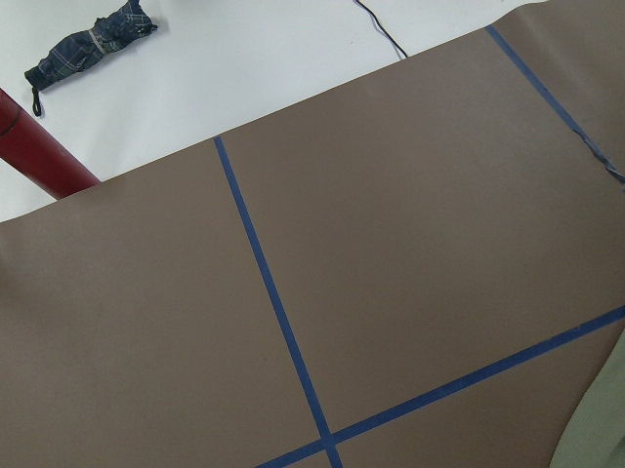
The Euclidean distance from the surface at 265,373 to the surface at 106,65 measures six hundred eighty-seven millimetres.
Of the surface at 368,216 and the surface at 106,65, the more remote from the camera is the surface at 106,65.
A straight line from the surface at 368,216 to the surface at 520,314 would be one hundred eighty-nine millimetres long.
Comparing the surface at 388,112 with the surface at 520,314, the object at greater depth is the surface at 388,112.
